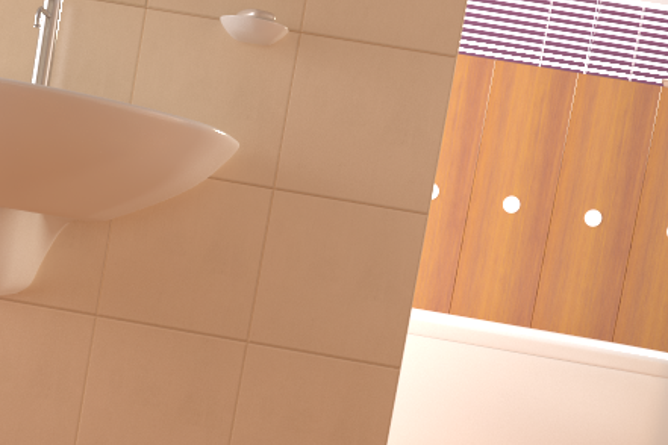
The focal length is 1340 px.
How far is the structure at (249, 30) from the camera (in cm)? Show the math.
Edge pixels: (219, 20), (287, 32)
Actual size ≈ 11.5 cm
Size in pixels = √((287 − 219)² + (32 − 20)²) = 69 px
Distance = focal length × actual size ÷ size in pixels = 1340 × 11.5 ÷ 69 = 223.3 cm
